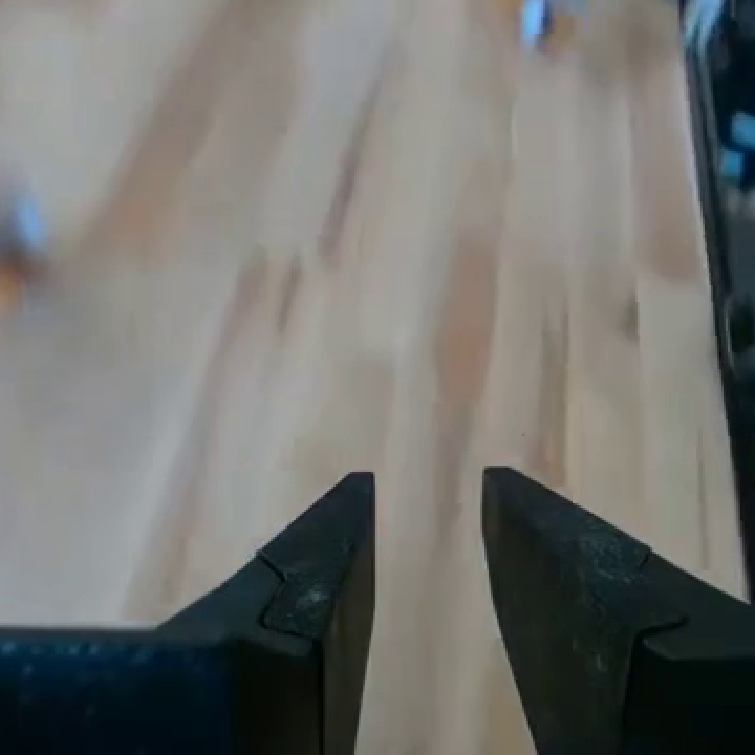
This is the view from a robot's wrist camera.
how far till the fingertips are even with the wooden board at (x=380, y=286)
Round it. around 0.25m
